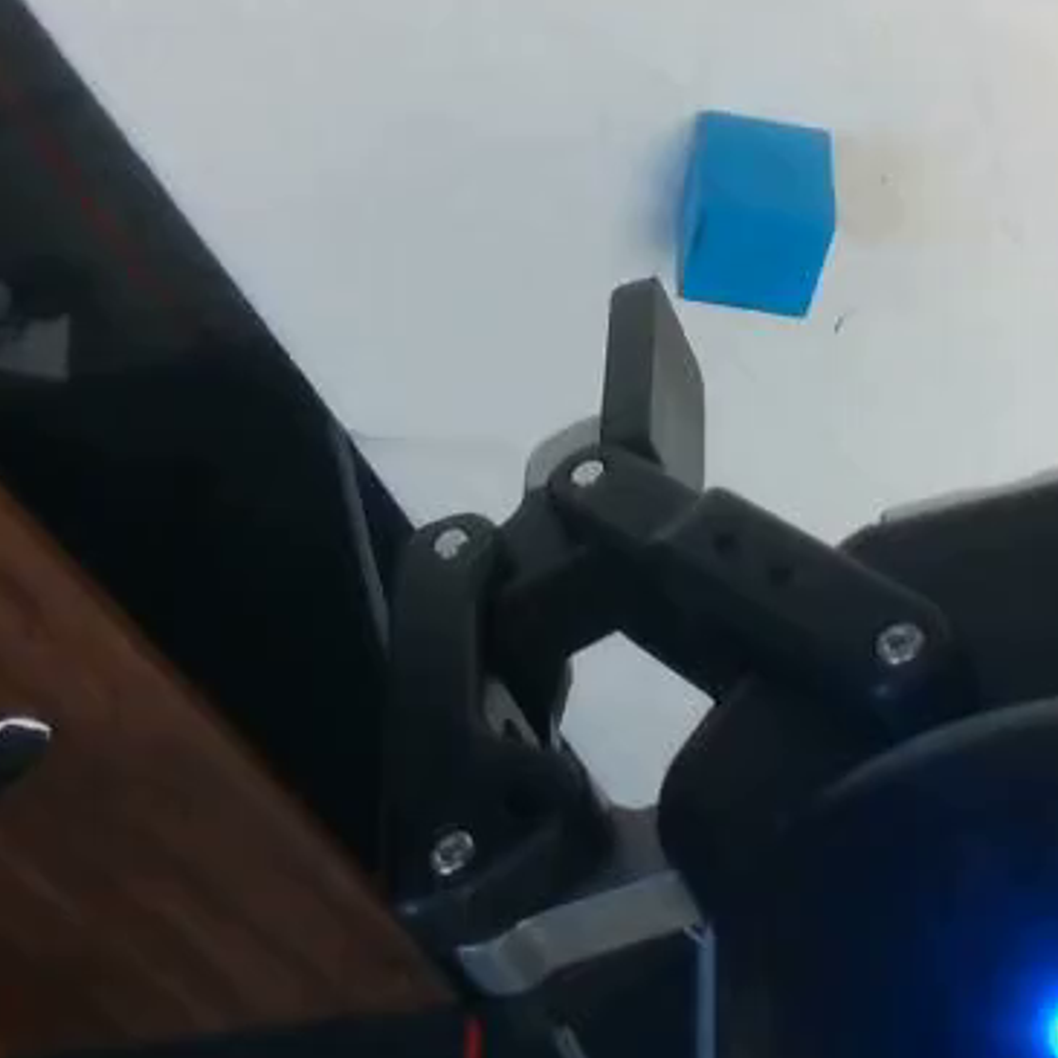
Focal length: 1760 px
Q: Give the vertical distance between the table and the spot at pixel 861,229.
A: 0.0 centimeters.
